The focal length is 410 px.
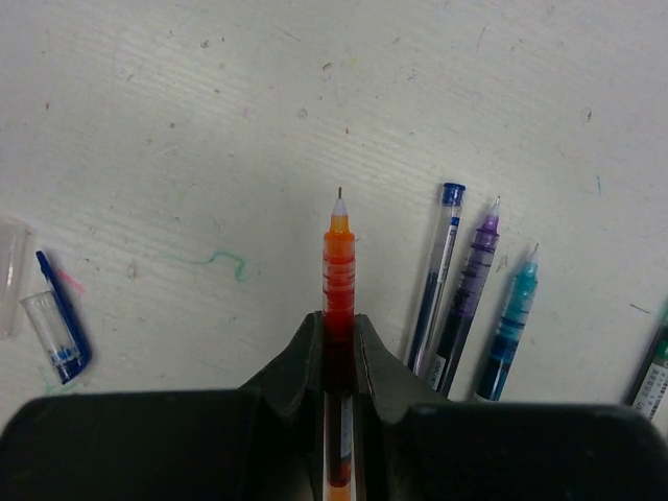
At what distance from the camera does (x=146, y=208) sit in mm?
153

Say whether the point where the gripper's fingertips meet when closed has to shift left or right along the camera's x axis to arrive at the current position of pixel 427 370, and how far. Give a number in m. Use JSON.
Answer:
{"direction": "right", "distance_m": 0.036}

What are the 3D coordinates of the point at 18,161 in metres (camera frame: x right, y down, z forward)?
(-0.118, -0.035, 0.148)

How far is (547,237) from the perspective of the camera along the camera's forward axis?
162 millimetres

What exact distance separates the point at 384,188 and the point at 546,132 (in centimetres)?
6.6

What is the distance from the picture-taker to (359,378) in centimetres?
9.1

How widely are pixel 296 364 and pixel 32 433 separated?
0.221 feet

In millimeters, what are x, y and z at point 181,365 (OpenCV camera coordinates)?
(-64, 43, 162)

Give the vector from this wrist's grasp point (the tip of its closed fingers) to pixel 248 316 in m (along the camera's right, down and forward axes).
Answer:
(-0.035, 0.006, 0.012)

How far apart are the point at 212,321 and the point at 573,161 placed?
6.07 inches

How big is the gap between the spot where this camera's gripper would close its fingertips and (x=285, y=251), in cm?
3.0

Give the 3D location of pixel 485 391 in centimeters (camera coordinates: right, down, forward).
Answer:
(5.7, 5.4, 16.3)

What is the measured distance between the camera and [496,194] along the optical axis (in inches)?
6.26

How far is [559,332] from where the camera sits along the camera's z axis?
0.169m

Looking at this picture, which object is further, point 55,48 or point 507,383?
point 507,383

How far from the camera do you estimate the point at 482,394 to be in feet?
0.537

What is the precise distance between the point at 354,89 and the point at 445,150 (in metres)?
0.041

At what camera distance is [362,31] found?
0.485ft

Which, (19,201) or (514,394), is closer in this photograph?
(19,201)

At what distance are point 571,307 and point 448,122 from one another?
0.091 m

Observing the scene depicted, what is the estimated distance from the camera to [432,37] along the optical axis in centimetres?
14.9

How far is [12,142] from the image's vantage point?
0.147 meters

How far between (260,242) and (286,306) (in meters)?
0.027

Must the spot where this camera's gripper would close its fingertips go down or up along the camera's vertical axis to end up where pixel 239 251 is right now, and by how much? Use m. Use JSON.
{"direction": "up", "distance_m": 0.020}
